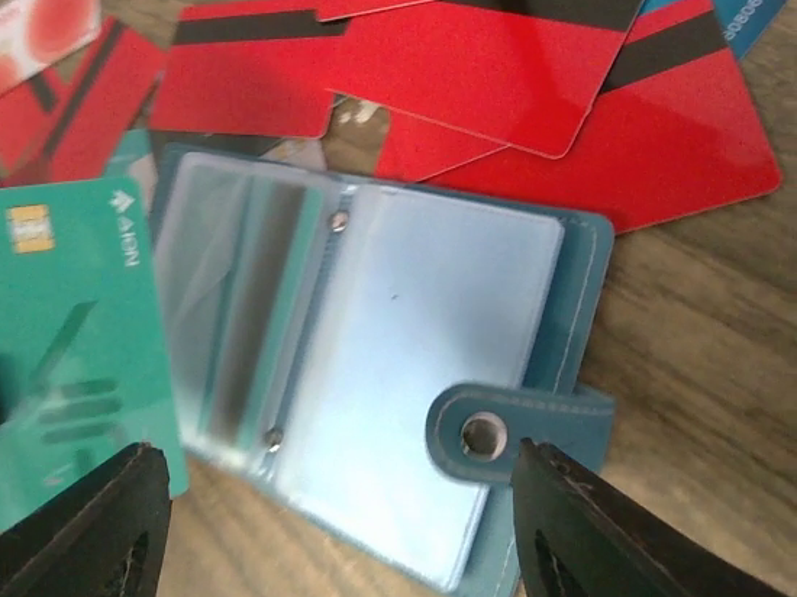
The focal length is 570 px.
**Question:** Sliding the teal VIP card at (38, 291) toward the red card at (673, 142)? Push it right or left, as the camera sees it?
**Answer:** right

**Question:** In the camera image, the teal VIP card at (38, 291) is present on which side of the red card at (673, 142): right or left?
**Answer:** left

